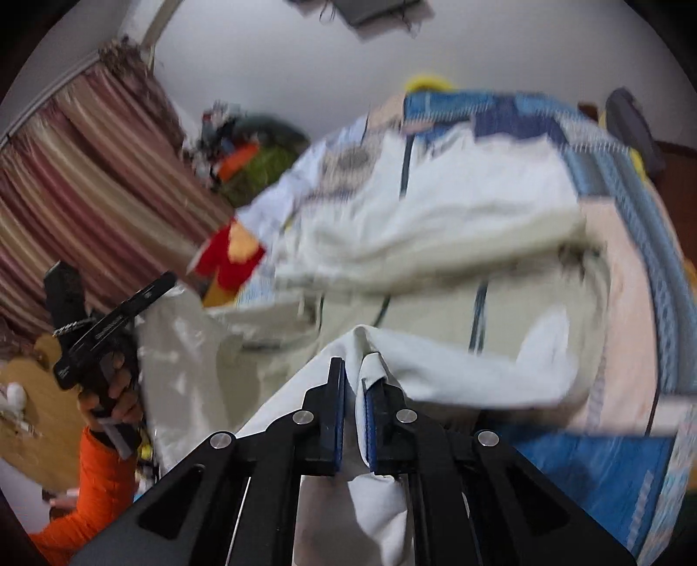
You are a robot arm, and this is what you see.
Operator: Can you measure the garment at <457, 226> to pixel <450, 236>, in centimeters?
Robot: 1.5 cm
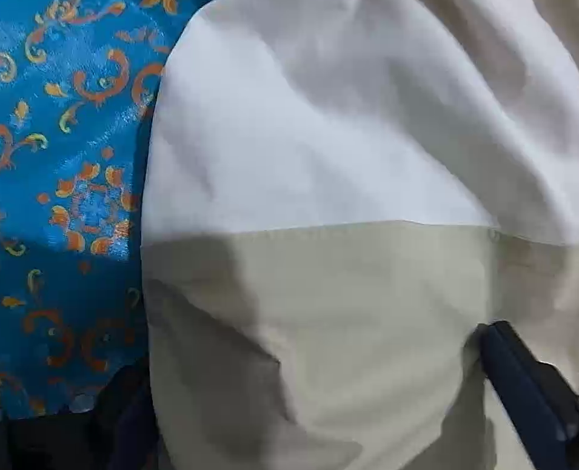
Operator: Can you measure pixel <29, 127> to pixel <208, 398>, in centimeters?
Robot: 8.4 cm
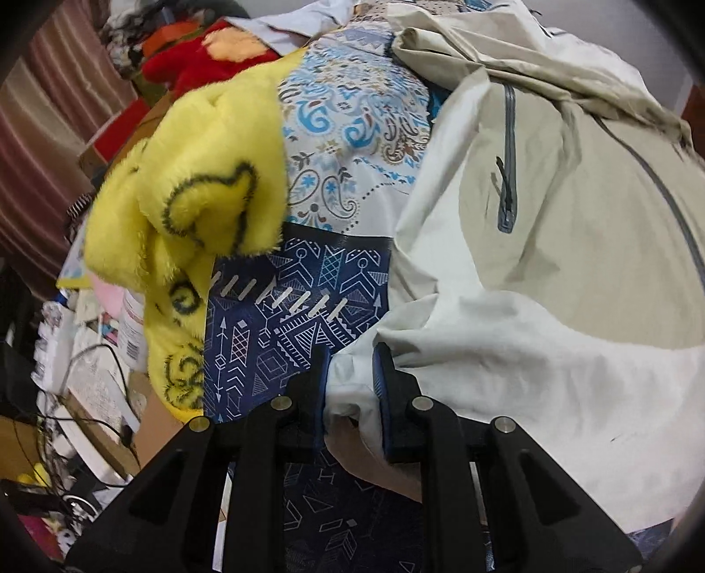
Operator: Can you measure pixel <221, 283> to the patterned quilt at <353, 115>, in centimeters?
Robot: 13.0 cm
